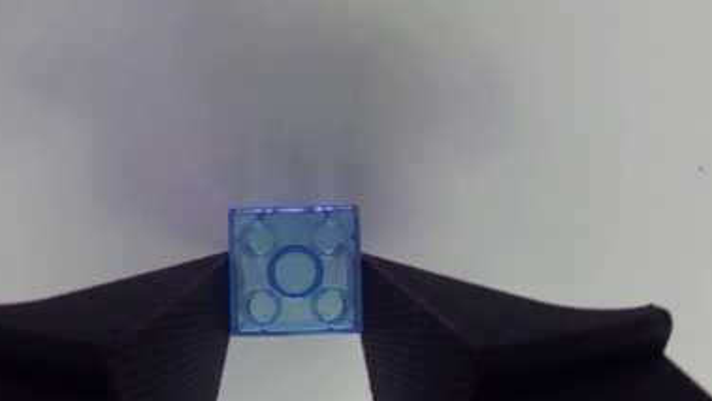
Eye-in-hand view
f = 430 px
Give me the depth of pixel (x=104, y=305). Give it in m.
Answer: 0.055 m.
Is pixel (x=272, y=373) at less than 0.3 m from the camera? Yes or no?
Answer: Yes.
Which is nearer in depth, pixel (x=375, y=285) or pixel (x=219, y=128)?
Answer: Pixel (x=375, y=285).
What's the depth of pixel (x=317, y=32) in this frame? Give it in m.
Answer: 0.126 m.
